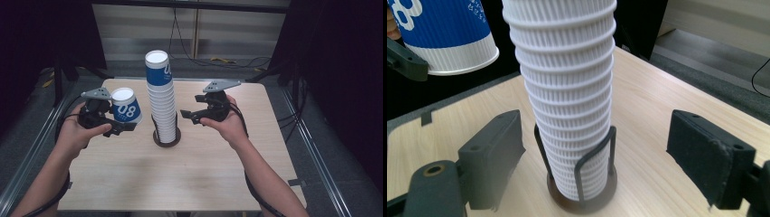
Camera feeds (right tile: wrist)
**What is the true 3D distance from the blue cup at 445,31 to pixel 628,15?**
~48.2 inches.

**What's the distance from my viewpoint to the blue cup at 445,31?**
~5.9 inches.

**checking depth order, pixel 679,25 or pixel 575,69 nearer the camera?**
Pixel 575,69.

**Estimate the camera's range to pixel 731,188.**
~2.6 inches.

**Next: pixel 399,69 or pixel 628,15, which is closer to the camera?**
Pixel 399,69.

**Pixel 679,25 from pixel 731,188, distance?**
~67.9 inches.

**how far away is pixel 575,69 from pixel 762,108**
~61.6 inches.

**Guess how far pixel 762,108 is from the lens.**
~47.4 inches.

